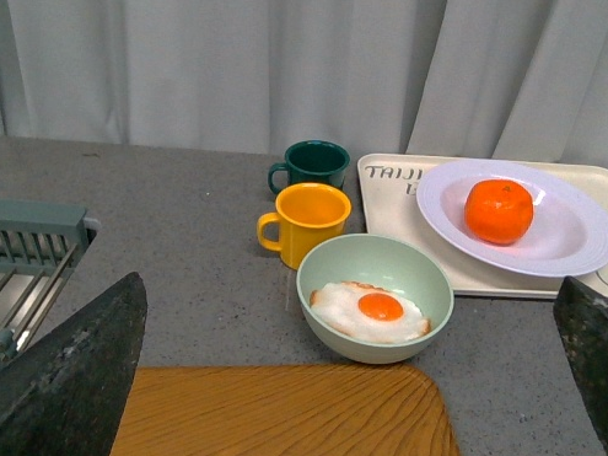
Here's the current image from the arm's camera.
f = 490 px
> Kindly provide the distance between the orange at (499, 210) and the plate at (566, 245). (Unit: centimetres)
Straight line: 11.2 centimetres.
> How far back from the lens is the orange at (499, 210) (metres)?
Maybe 0.538 metres.
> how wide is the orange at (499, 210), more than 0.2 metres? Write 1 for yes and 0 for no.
0
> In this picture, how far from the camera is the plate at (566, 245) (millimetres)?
577 millimetres.
